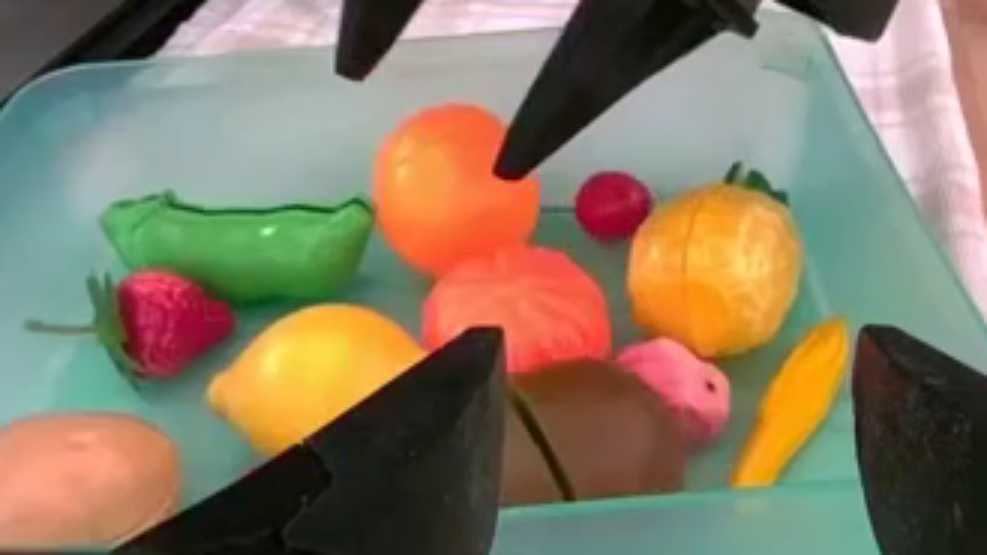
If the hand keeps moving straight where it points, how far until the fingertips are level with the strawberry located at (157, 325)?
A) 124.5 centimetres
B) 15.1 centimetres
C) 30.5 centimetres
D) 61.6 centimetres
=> B
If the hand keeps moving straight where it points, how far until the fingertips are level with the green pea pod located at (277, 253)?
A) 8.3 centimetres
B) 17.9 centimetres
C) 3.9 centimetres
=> B
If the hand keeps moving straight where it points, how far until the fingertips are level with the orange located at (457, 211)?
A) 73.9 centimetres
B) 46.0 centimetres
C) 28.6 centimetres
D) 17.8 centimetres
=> D
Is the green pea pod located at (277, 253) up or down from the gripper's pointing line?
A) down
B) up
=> A
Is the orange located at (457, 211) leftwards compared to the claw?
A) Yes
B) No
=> A
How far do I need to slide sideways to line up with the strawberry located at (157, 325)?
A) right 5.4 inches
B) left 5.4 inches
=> B
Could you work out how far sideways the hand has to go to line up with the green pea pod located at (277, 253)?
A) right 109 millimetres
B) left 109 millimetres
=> B
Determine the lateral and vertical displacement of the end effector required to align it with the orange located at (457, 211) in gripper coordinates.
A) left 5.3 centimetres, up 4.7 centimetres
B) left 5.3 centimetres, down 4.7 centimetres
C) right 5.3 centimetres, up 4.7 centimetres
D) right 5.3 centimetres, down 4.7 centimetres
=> B
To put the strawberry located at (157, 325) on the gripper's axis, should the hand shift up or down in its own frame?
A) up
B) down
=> B
